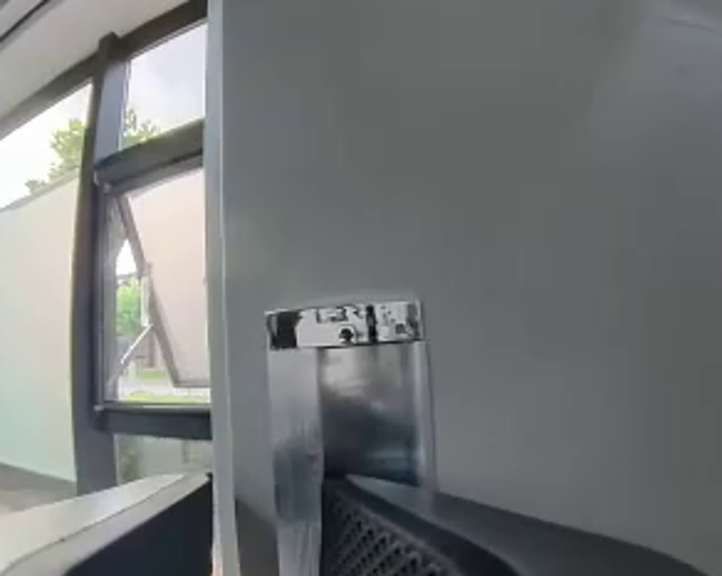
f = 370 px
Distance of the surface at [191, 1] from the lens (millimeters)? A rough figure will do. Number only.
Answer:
1160
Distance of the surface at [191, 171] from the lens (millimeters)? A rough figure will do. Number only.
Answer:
1127
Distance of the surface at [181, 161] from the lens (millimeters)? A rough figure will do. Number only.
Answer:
1070
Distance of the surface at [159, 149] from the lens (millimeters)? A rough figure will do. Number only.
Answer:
1062
